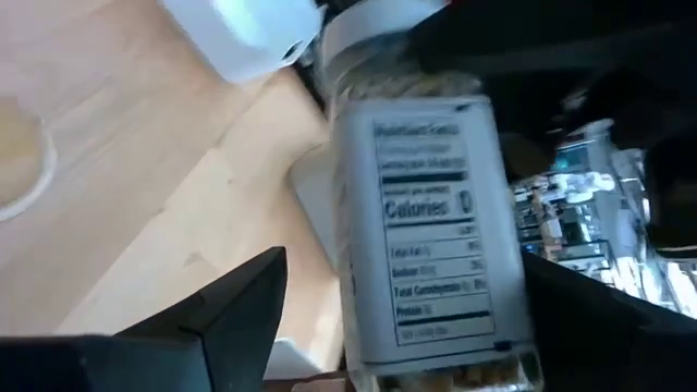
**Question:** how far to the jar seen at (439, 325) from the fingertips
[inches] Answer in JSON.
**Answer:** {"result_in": 1.3}

